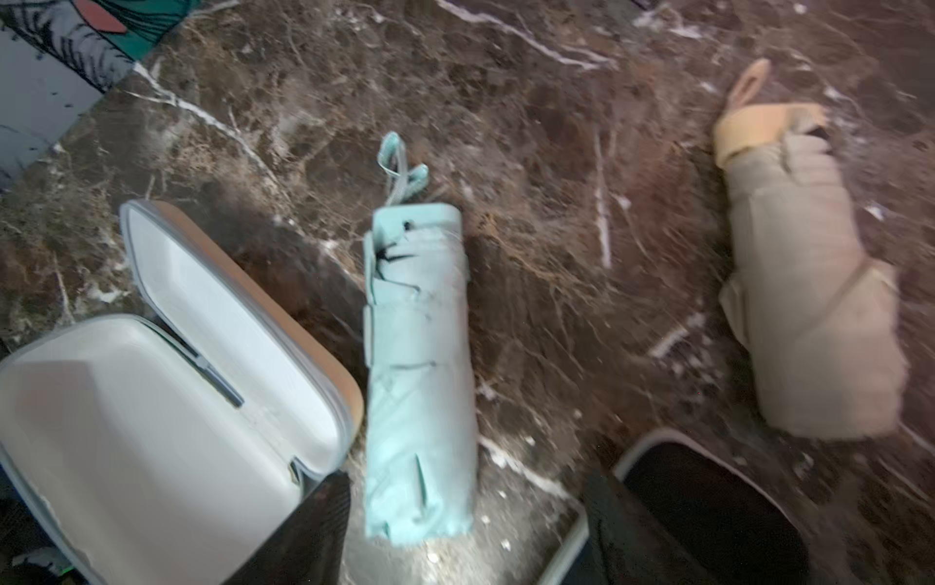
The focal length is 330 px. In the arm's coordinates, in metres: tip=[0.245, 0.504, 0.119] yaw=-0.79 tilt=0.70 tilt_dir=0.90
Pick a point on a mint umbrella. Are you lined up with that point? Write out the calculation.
Mint umbrella: at (420, 374)
Spot straight below the gripper: (478, 442)
Offset right in the image ≈ -0.029 m
Offset up in the image ≈ 0.032 m
Image right, in the arm's axes = (cos(yaw), sin(yaw)) = (cos(-0.79), sin(-0.79)) = (0.704, -0.710)
Image up, in the arm's axes = (-sin(yaw), cos(yaw)) = (0.710, 0.704)
Move = offset right * image right + offset up * image up = -0.029 * (0.704, -0.710) + 0.032 * (0.710, 0.704) = (0.002, 0.043) m
Goal = tip + move = (0.245, 0.504) + (0.002, 0.043) = (0.247, 0.547) m
Distance to move = sqrt(0.002^2 + 0.043^2) = 0.043 m
Lined up (within 0.02 m)? 0.043 >= 0.02, so no
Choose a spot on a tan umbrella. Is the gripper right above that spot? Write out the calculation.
Tan umbrella: at (809, 303)
Spot straight below the gripper: (478, 442)
Offset right in the image ≈ 0.156 m
Offset up in the image ≈ 0.064 m
Image right, in the arm's axes = (cos(yaw), sin(yaw)) = (cos(-0.79), sin(-0.79)) = (0.704, -0.710)
Image up, in the arm's axes = (-sin(yaw), cos(yaw)) = (0.710, 0.704)
Move = offset right * image right + offset up * image up = 0.156 * (0.704, -0.710) + 0.064 * (0.710, 0.704) = (0.155, -0.066) m
Goal = tip + move = (0.245, 0.504) + (0.155, -0.066) = (0.400, 0.438) m
Distance to move = sqrt(0.155^2 + (-0.066)^2) = 0.168 m
Lined up (within 0.02 m)? 0.168 >= 0.02, so no
